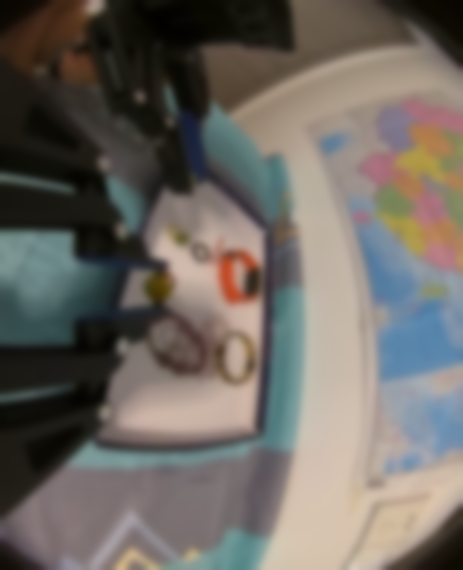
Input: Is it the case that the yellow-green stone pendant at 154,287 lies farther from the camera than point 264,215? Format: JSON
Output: {"estimate": false}
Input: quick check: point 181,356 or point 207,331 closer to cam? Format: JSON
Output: {"estimate": "point 181,356"}
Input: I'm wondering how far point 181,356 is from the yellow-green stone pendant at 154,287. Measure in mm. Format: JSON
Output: {"estimate_mm": 95}
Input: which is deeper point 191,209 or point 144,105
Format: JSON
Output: {"estimate": "point 191,209"}
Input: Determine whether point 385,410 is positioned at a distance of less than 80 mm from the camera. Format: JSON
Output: {"estimate": false}
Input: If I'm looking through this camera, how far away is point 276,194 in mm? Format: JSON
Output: {"estimate_mm": 461}
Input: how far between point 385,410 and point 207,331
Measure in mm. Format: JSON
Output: {"estimate_mm": 252}
